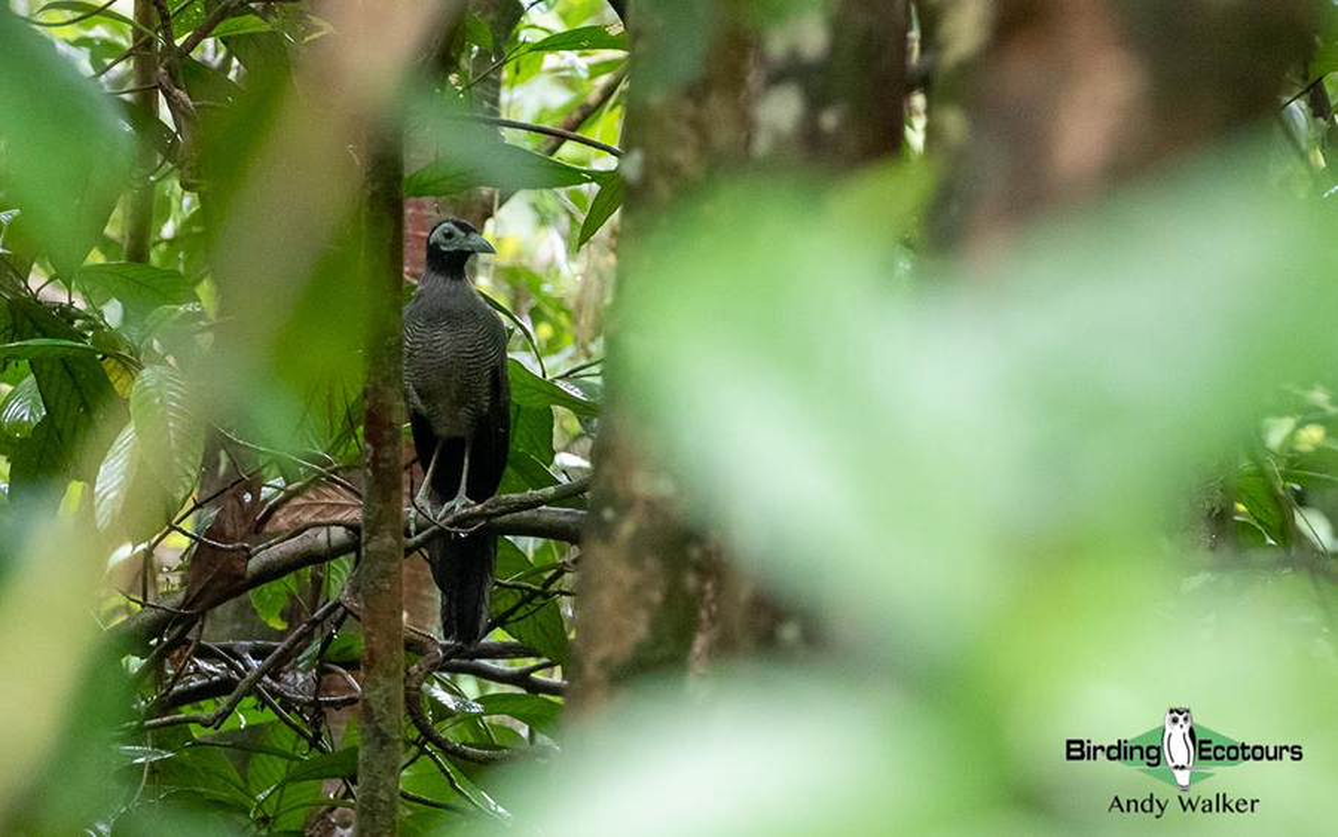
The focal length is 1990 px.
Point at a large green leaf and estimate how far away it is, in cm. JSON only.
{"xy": [67, 385], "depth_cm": 234.7}
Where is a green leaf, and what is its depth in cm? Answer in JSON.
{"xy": [491, 170], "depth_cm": 215.4}
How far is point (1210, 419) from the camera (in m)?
1.139
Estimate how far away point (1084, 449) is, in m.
1.148
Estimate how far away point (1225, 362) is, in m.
1.142
